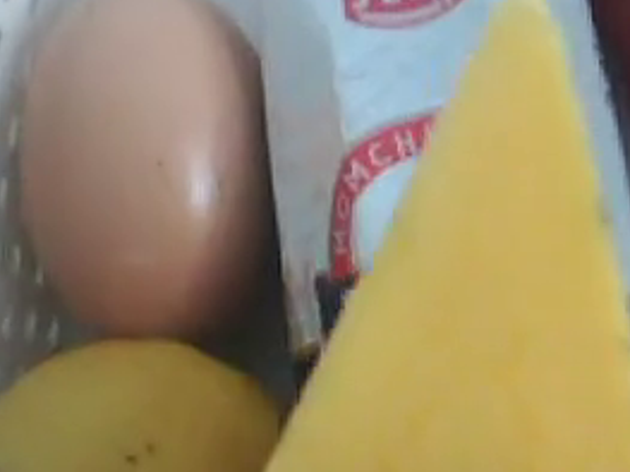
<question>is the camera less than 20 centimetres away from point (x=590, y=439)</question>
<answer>yes</answer>
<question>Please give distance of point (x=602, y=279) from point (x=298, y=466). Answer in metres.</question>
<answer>Looks like 0.031 metres.</answer>
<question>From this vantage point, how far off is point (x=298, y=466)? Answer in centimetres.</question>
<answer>Estimated at 9.9 centimetres.</answer>
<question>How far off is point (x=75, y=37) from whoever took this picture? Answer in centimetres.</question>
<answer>The depth is 18.8 centimetres.</answer>
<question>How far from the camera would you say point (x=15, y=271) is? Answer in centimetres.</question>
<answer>About 19.8 centimetres.</answer>
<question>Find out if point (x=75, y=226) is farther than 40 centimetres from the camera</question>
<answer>no</answer>
